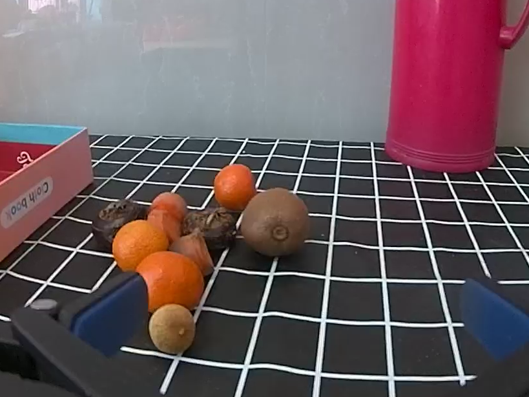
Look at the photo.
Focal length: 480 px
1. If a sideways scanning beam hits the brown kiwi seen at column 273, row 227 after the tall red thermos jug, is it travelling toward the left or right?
left
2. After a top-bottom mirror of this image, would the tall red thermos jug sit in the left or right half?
right
